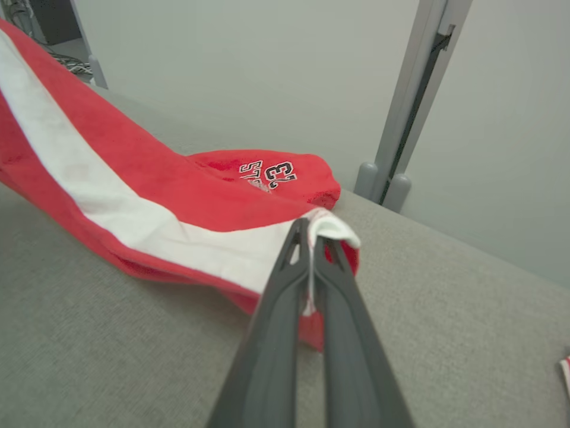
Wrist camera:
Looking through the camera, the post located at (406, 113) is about 49.0 cm away.
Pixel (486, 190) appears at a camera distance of 47.4 cm.
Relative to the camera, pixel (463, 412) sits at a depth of 16.5 cm.
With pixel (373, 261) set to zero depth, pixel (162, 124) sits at 16.8 cm.
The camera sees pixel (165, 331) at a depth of 19.2 cm.
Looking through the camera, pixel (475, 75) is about 39.6 cm away.
